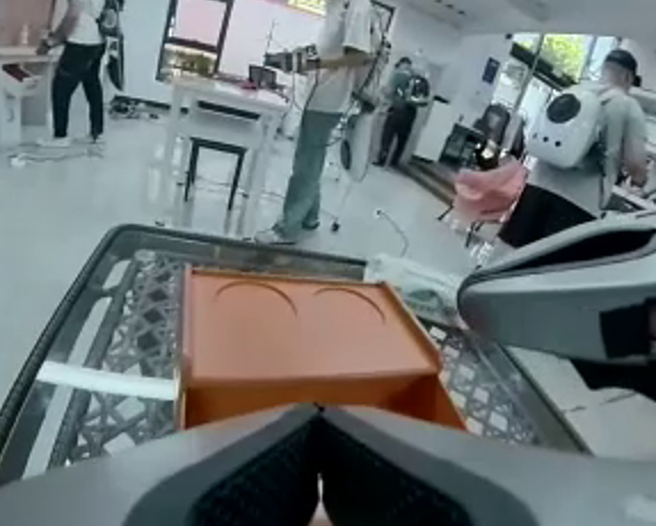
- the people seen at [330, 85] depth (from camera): 1696 mm
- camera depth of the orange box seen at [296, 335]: 332 mm
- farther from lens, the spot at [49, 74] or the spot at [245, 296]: the spot at [49, 74]
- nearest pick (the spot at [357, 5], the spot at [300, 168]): the spot at [357, 5]
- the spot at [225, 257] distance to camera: 541 mm
